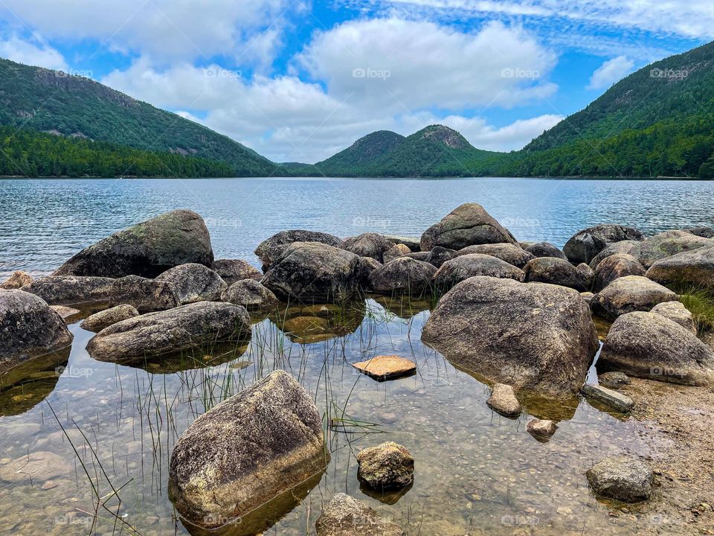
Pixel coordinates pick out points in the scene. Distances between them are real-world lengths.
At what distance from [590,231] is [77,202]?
5682cm

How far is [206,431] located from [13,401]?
4118mm

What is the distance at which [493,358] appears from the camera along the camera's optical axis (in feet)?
26.7

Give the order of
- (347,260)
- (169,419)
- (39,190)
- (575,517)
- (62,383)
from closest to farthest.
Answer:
1. (575,517)
2. (169,419)
3. (62,383)
4. (347,260)
5. (39,190)

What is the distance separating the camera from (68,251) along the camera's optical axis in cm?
2333

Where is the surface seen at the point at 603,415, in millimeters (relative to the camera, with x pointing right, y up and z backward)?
(3573, -2129, -6629)

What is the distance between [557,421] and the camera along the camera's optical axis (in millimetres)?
6461

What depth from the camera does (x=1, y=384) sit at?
7.65 metres

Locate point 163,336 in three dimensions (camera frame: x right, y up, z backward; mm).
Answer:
(-3854, -1359, -9133)

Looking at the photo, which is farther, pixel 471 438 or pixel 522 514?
pixel 471 438

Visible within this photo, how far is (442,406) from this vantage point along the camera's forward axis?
22.8ft

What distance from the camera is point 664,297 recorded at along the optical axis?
33.9 feet

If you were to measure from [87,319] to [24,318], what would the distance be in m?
2.05

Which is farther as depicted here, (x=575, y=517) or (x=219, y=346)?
(x=219, y=346)

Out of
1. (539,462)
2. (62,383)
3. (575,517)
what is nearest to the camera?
(575,517)

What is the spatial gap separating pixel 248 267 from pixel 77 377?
902 centimetres

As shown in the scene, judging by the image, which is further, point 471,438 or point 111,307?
point 111,307

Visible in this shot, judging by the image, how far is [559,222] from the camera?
40.1 m

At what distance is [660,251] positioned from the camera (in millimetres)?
15781

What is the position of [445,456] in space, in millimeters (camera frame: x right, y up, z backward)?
(1083, -2317, -5621)

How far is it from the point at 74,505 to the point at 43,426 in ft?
7.05

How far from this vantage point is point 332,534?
4.29m

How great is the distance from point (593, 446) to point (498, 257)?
10.5 metres
